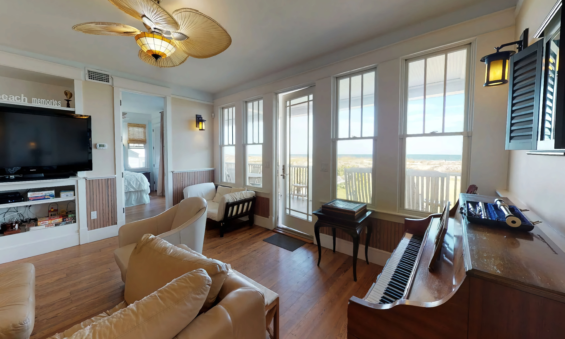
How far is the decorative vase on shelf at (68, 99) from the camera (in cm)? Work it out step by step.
Endpoints: (67, 90), (69, 107)
True size ≈ 25.9 cm
Apparent size = sqrt((69 - 67)^2 + (107 - 90)^2) = 17 px
Focal length ≈ 210 px
Depth = focal length * true size / apparent size = 210 * 25.9 / 17 = 319.9 cm
